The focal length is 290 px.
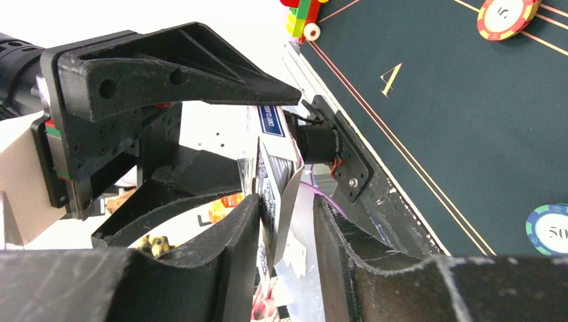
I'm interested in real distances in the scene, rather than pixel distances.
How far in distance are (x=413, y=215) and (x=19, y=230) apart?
0.340 metres

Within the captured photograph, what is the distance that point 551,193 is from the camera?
214 mm

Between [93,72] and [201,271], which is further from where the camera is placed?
[93,72]

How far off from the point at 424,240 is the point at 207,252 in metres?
0.310

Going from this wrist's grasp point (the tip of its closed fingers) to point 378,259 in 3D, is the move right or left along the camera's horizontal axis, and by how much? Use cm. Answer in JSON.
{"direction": "right", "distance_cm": 2.3}

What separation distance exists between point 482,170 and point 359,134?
0.189 meters

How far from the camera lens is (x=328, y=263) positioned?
86 millimetres

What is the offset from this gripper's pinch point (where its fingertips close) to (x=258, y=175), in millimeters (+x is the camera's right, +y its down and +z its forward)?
(-15, -21, 7)

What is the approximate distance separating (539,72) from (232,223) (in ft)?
0.834

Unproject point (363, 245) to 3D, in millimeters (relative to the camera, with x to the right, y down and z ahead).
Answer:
(21, 23, 82)

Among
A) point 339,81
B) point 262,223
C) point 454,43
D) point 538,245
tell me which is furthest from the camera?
point 339,81

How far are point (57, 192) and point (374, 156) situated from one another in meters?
0.349

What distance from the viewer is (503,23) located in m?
0.222

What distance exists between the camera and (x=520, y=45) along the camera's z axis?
227 mm

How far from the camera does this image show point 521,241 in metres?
0.235

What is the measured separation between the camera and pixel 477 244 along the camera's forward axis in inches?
10.63

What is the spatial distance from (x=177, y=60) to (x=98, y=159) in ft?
0.227

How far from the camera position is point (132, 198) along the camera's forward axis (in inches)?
7.04

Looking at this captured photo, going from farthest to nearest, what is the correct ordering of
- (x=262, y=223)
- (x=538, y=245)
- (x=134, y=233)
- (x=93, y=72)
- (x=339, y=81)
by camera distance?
1. (x=339, y=81)
2. (x=538, y=245)
3. (x=134, y=233)
4. (x=262, y=223)
5. (x=93, y=72)

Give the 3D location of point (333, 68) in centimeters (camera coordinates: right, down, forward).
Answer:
(7.2, -15.8, 47.8)

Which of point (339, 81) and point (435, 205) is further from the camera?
point (339, 81)

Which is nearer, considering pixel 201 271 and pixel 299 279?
pixel 201 271

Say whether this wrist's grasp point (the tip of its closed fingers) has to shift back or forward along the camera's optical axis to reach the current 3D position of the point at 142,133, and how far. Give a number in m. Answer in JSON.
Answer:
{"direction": "forward", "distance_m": 0.023}

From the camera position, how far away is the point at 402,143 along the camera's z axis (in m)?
0.350

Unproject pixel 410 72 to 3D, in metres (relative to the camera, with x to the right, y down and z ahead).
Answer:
(0.139, -0.105, 0.331)

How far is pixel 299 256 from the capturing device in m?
0.641

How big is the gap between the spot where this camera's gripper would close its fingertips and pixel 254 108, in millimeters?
65
